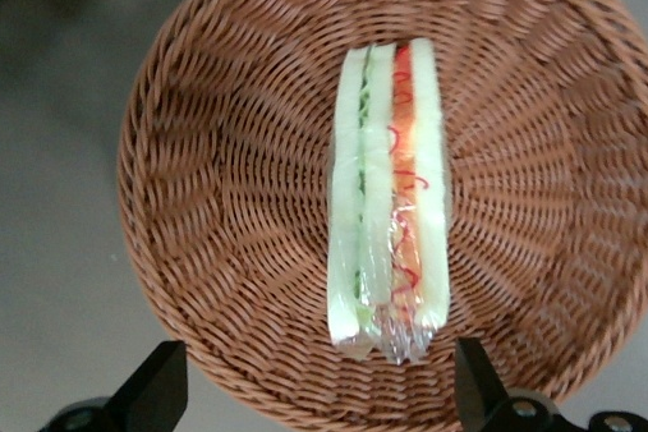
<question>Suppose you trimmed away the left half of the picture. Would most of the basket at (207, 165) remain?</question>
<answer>No</answer>
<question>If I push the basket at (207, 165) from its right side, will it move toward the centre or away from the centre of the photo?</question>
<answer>Away from the centre</answer>
